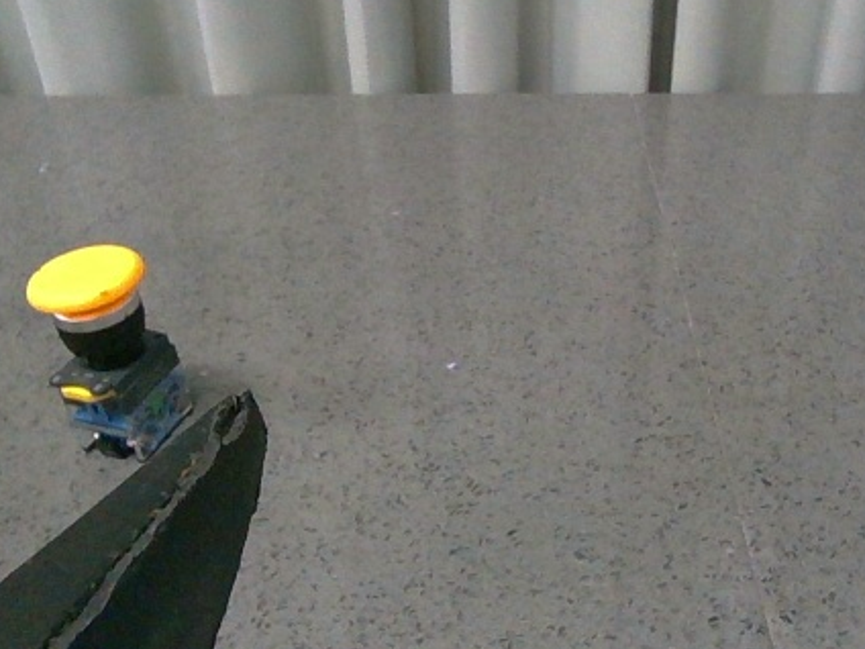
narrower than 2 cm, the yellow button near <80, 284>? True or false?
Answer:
False
